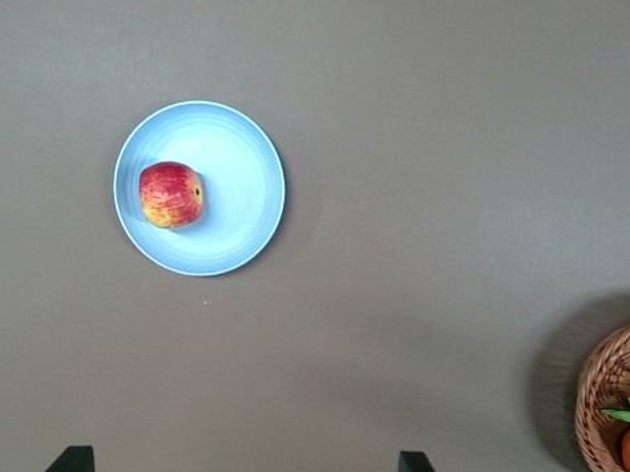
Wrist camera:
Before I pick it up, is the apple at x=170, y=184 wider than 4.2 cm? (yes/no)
Yes.
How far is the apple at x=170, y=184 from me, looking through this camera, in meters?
0.54 m.
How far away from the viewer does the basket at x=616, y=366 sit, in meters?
0.60 m.
